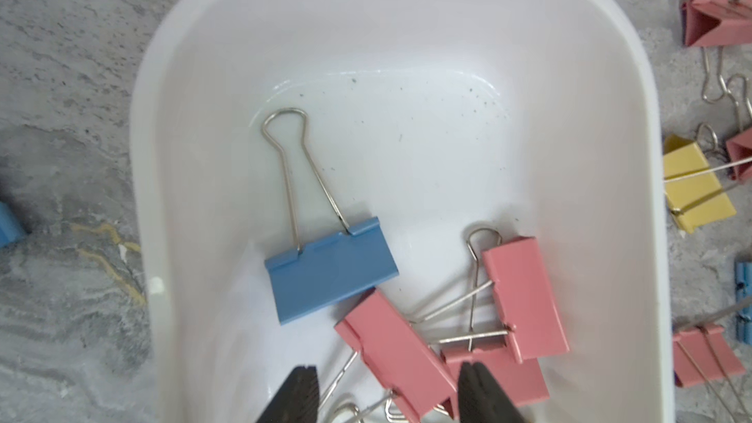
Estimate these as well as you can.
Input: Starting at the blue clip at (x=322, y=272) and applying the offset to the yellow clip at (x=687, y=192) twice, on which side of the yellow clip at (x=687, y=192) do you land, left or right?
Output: right
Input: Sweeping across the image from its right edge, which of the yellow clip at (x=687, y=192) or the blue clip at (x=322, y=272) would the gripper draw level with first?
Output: the yellow clip
